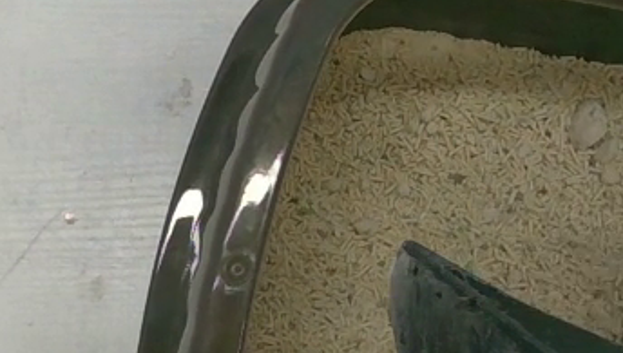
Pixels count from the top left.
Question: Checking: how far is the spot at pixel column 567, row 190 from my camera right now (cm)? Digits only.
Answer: 32.4

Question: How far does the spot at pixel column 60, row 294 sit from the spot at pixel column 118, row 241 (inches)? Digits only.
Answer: 1.3

